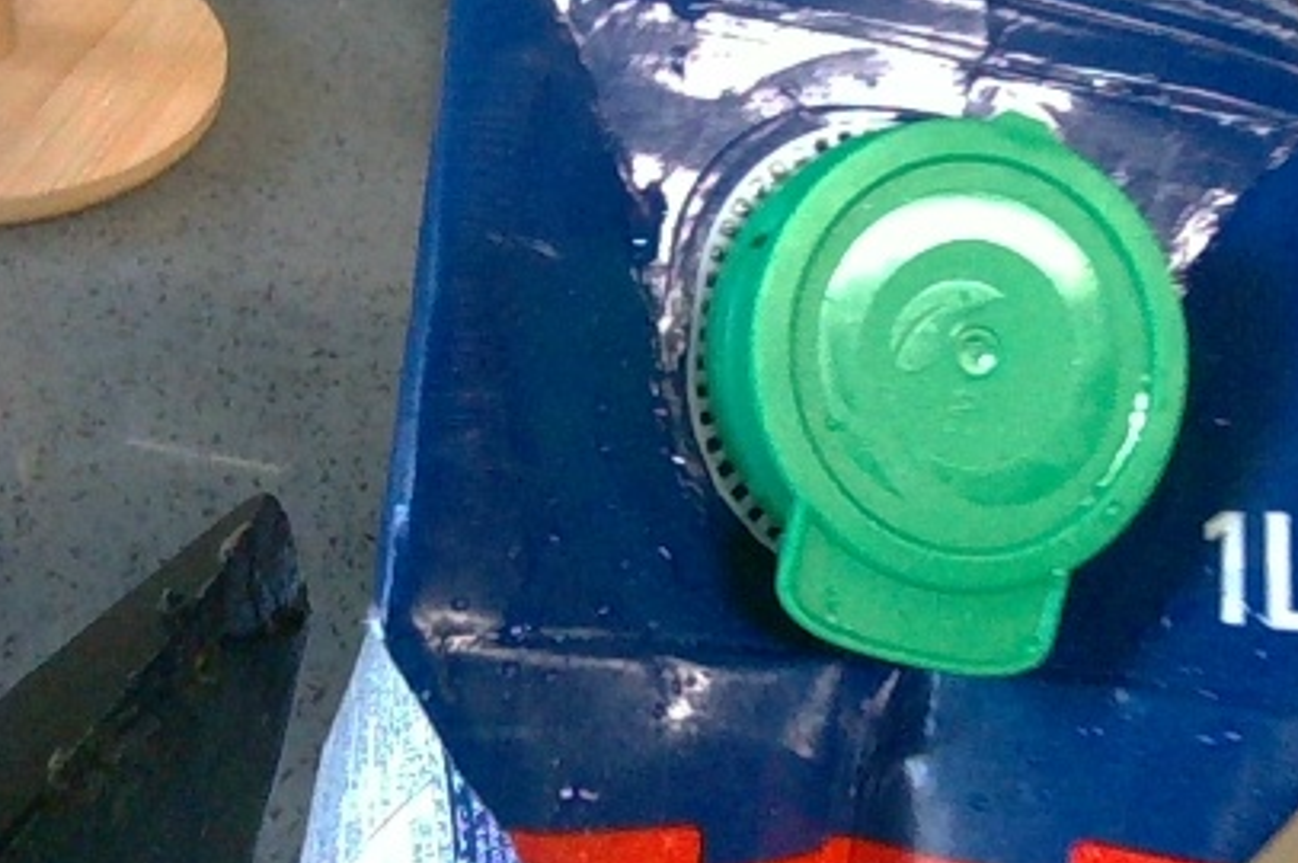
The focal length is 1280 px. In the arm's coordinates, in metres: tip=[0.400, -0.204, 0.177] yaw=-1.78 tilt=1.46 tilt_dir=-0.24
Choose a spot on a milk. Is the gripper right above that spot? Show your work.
Milk: at (887, 423)
Spot straight below the gripper: (807, 513)
Gap right in the picture ≈ -0.006 m (measured parallel to the ground, though from here the point appears right of the landing spot)
Gap up in the picture ≈ -0.016 m (measured parallel to the ground, though from here the point appears above the landing spot)
Picture right, in the arm's axes = (cos(yaw), sin(yaw)) = (cos(-1.78), sin(-1.78)) = (-0.208, -0.978)
Picture up, in the arm's axes = (-sin(yaw), cos(yaw)) = (0.978, -0.208)
Move = gap right × picture right + gap up × picture up = -0.006 × (-0.208, -0.978) + (-0.016) × (0.978, -0.208) = (-0.014, 0.009) m
Goal = tip + move = (0.400, -0.204) + (-0.014, 0.009) = (0.386, -0.195) m
Length of the move = √((-0.014)² + 0.009²) = 0.017 m
Lined up (within 0.02 m)? 0.017 < 0.02, so yes
